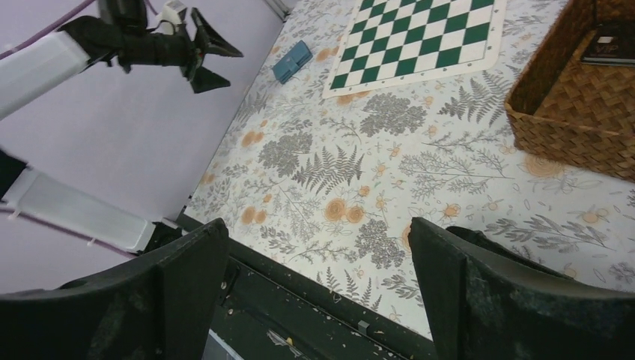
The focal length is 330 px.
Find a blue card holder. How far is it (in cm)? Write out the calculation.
Position in the image: (298, 55)
Edge pixels: (275, 78), (307, 47)
Size in pixels = √((307 - 275)² + (78 - 47)²) = 45 px
Physical size ≈ 10.6 cm
Depth = focal length · physical size / size in pixels = 330 · 10.6 / 45 = 77.7 cm
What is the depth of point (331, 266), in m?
0.480
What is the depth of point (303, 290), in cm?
49.7
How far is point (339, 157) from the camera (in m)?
0.568
